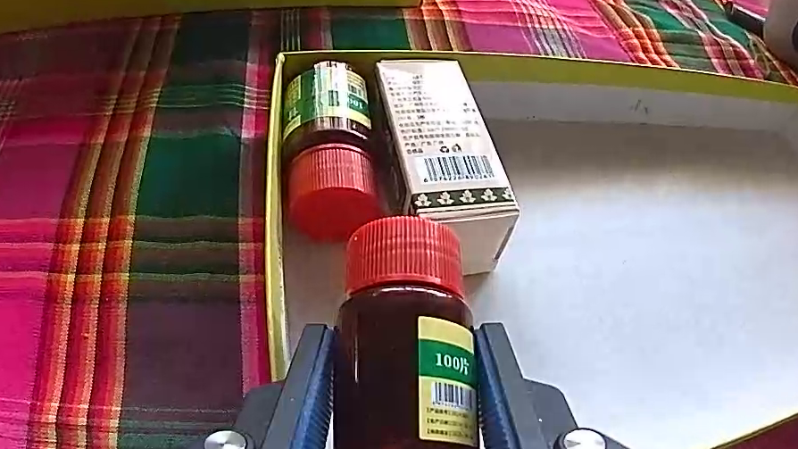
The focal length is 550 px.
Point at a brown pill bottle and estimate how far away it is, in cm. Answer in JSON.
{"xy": [407, 404], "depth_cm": 9.6}
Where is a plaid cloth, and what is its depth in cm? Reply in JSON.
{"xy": [45, 284], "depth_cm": 15.1}
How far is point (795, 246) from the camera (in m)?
0.21
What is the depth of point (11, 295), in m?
0.15
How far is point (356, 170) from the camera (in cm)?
15.9
